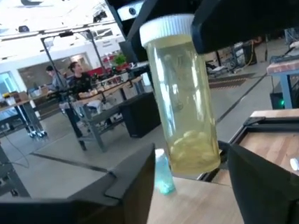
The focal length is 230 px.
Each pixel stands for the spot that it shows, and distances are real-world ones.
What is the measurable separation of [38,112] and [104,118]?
259.4 centimetres

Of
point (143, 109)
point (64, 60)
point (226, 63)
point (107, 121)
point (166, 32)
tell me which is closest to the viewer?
point (166, 32)

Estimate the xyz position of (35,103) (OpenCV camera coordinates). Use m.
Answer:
(-2.576, -0.204, 5.462)

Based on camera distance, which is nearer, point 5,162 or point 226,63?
point 5,162

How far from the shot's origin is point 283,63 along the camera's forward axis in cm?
151.9

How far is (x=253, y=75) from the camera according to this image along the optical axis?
15.835ft

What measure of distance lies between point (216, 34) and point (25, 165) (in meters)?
4.68

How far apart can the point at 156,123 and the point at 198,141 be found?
12.122ft

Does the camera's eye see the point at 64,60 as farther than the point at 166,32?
Yes

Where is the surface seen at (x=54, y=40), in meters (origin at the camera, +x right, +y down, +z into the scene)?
(-2.042, -1.542, 5.166)

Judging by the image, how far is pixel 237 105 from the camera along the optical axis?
348.4cm

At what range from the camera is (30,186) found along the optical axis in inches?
127.86

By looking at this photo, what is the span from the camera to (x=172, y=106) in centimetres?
9.1

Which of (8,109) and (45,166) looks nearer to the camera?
(45,166)

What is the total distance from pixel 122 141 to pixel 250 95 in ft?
7.47

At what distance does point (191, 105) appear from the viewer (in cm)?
9.0

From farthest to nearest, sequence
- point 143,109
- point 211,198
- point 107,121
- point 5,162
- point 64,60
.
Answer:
1. point 64,60
2. point 107,121
3. point 143,109
4. point 5,162
5. point 211,198

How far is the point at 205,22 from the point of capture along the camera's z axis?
3.25 inches

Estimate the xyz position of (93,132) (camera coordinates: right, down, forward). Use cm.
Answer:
(-84.0, 32.4, 359.4)

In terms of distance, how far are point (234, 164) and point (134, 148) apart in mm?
3172

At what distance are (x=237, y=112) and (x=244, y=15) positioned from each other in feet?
10.88

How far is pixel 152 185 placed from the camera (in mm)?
95

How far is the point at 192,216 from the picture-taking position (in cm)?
26.5
